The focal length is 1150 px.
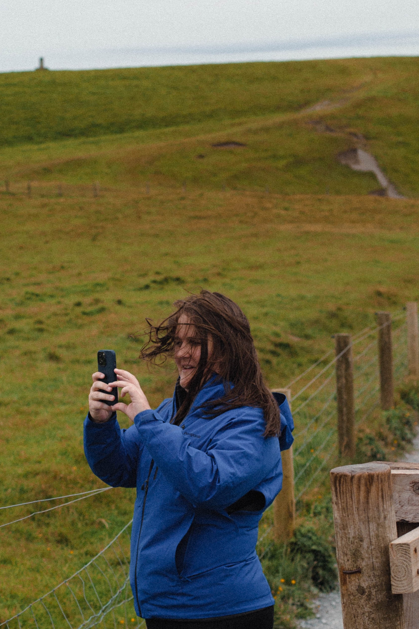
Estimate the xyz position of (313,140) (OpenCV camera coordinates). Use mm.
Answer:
(5906, -9939, 66036)

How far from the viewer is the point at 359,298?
24.9 metres

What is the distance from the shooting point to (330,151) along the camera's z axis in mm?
63817

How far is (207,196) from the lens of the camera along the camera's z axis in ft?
156

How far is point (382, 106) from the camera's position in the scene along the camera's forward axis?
254ft

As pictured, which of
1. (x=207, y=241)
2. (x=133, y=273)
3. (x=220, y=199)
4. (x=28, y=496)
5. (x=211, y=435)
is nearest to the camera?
(x=211, y=435)

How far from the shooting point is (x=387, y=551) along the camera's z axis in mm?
3230

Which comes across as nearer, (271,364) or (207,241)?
(271,364)

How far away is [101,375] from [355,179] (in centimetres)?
5749

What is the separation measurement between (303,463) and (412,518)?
843 centimetres

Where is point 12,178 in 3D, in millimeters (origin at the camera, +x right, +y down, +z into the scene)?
(-9600, -6650, 55655)

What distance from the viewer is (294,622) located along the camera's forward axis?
7.60 metres

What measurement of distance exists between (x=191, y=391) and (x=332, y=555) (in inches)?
197

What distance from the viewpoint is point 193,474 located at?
3.67 m

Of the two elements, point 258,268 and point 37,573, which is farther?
point 258,268

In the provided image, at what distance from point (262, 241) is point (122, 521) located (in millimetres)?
26466

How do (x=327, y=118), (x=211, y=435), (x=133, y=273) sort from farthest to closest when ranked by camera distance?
(x=327, y=118), (x=133, y=273), (x=211, y=435)

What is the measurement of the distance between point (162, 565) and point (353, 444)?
7.59m

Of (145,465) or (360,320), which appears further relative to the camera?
(360,320)

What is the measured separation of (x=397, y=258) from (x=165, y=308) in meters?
12.4

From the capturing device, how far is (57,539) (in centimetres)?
975

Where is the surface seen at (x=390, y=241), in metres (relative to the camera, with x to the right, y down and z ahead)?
(5.82, -2.34, 37.36)

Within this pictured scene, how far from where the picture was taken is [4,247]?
34721 millimetres
